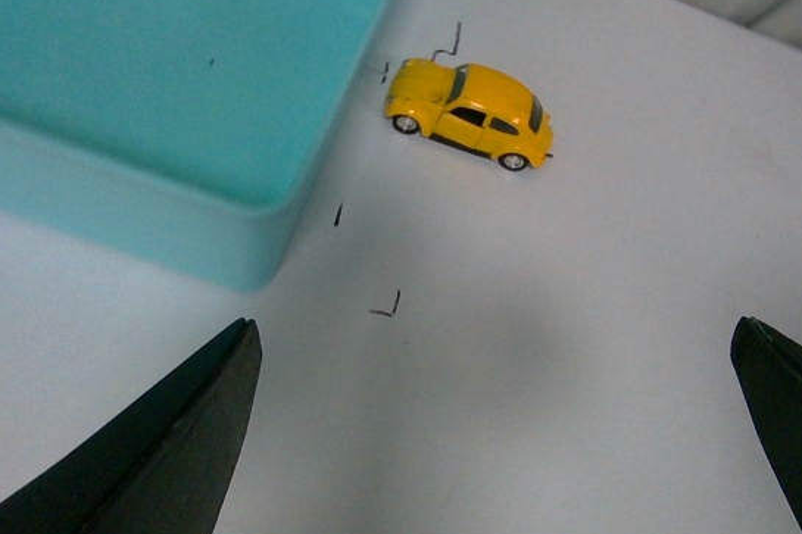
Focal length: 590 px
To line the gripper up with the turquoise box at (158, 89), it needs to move 6 inches left.
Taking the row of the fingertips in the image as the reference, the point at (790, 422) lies below it.
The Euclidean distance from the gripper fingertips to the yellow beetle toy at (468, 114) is 10 inches.
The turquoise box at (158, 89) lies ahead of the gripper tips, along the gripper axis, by 9 inches.
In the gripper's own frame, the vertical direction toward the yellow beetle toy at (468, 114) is down.
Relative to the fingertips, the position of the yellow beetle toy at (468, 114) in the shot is higher.
